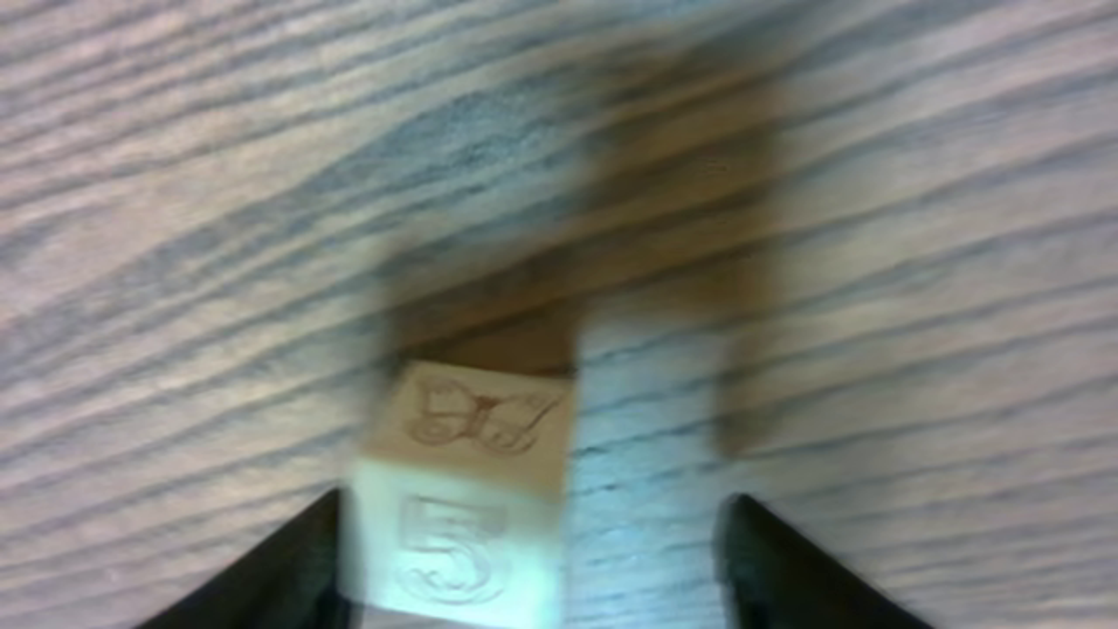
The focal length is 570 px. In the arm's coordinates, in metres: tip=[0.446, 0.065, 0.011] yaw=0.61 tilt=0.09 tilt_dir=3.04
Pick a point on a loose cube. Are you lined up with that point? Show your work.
Loose cube: at (463, 498)
Spot straight below the gripper: (552, 520)
Error right in the picture ≈ -0.012 m
Error up in the picture ≈ 0.014 m
Picture right, in the arm's axes = (cos(yaw), sin(yaw)) = (cos(0.61), sin(0.61)) = (0.820, 0.573)
Picture up, in the arm's axes = (-sin(yaw), cos(yaw)) = (-0.573, 0.820)
Move = error right × picture right + error up × picture up = -0.012 × (0.820, 0.573) + 0.014 × (-0.573, 0.820) = (-0.018, 0.005) m
New position = tip + move = (0.446, 0.065) + (-0.018, 0.005) = (0.428, 0.070) m
Length of the move = √((-0.018)² + 0.005²) = 0.019 m
Lined up (within 0.02 m)? 0.019 < 0.02, so yes
